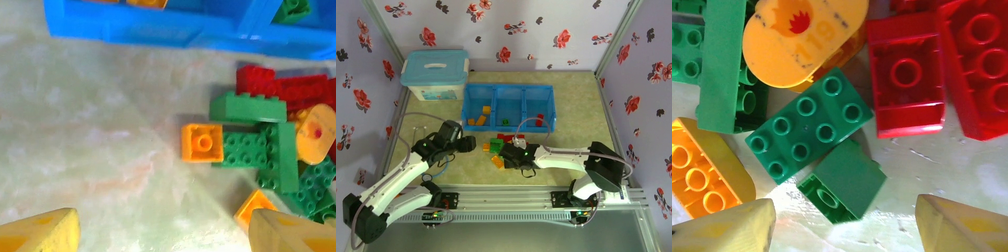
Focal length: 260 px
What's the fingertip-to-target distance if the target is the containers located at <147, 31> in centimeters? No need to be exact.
14 cm
